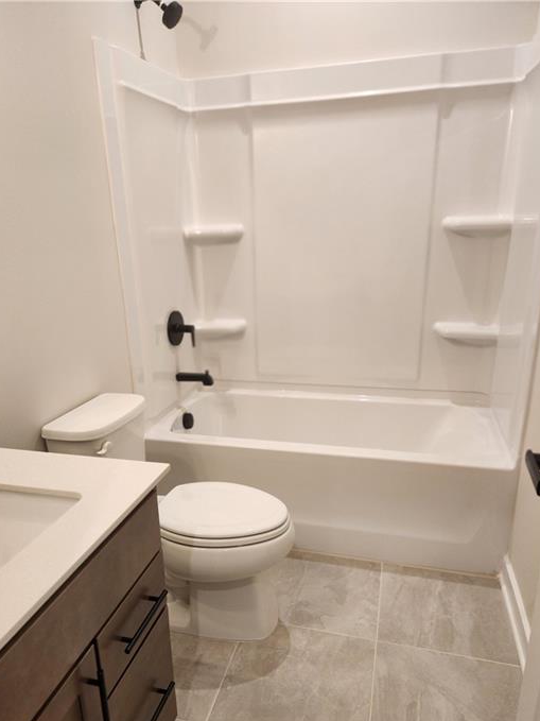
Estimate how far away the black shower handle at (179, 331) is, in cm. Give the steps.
Endpoints: (176, 310), (176, 347)
Physical span ≈ 17.8 cm
Span in the image = 347 - 310 = 37 px
Focal length ≈ 540 px
Depth = focal length × physical span / span in the image = 540 × 17.8 / 37 = 259.8 cm
